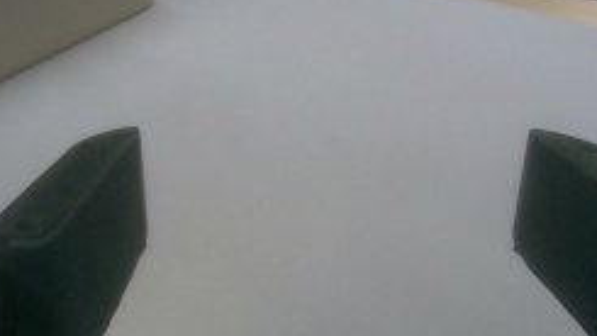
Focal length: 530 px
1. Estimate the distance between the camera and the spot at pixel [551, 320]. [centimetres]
24.4 cm
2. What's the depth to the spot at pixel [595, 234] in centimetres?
8.1 cm
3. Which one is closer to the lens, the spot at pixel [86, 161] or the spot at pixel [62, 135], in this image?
the spot at pixel [86, 161]
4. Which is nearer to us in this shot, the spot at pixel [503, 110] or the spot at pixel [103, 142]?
the spot at pixel [103, 142]
